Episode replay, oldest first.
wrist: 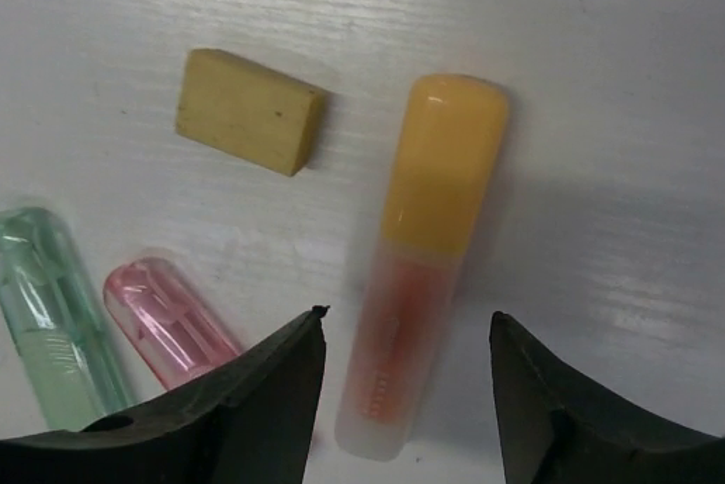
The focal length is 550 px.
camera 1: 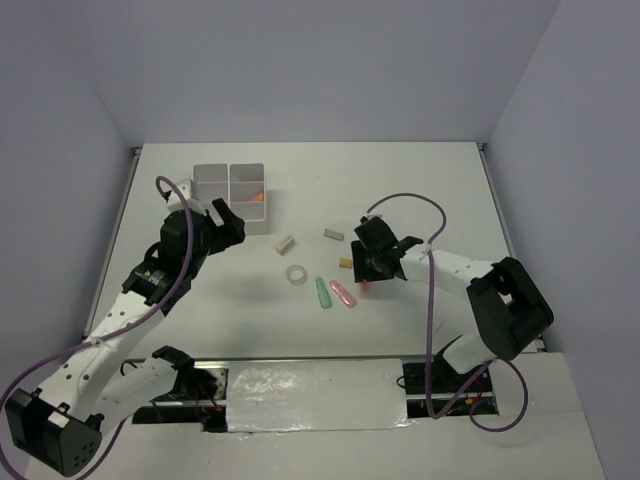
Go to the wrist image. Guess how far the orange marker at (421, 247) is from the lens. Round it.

5 inches

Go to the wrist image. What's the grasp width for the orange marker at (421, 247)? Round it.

1 inch

